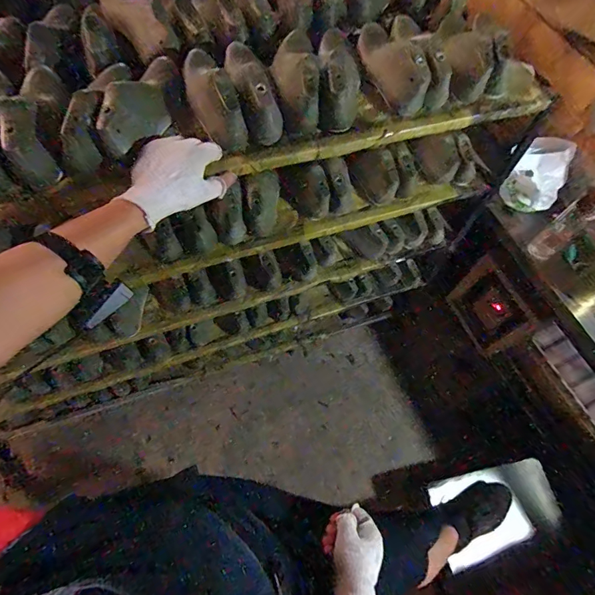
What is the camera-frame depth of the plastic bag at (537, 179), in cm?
103.6
